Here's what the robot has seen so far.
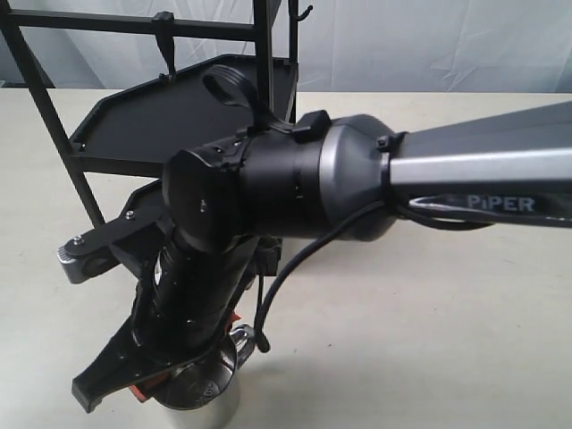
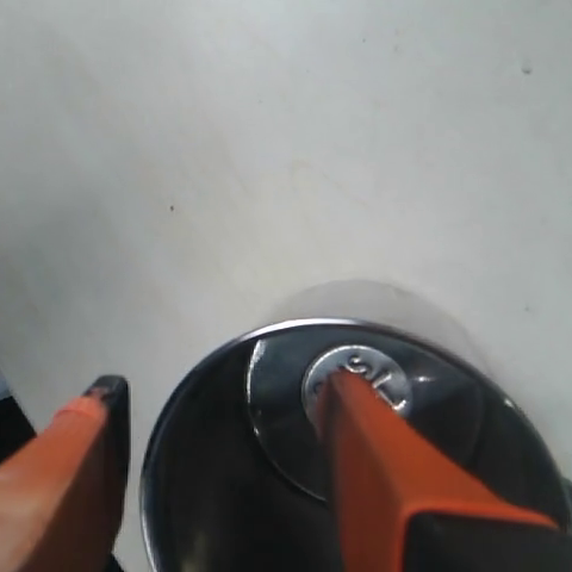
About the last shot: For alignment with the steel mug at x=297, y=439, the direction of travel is right.
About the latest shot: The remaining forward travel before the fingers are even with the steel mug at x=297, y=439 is 0.060 meters.
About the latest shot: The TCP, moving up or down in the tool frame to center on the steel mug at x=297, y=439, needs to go 0.051 meters down.
